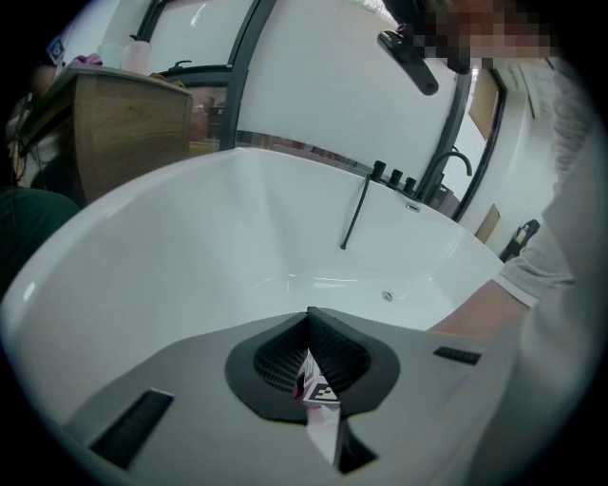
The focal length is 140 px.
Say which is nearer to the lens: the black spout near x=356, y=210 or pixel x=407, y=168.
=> The black spout near x=356, y=210 is closer.
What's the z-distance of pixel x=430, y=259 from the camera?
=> Around 67.8 centimetres.
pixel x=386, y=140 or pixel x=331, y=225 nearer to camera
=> Pixel x=331, y=225 is nearer the lens.
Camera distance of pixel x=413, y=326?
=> Approximately 53.2 centimetres.
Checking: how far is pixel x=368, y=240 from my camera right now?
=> Looks like 53.0 centimetres.
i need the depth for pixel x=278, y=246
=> It's about 46.9 centimetres away.
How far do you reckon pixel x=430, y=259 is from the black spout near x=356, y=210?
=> About 65.0 centimetres apart.
